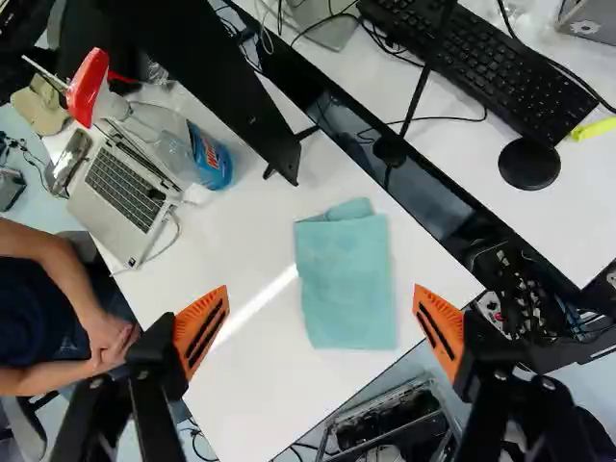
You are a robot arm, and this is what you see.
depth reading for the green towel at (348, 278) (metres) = 0.41
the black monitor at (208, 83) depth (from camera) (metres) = 0.20
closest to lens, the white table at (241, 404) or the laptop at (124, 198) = white table
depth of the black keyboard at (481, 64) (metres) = 0.38
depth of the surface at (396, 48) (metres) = 0.44
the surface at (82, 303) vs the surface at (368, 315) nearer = surface at (368, 315)
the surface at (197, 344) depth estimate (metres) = 0.14
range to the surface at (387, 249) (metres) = 0.40
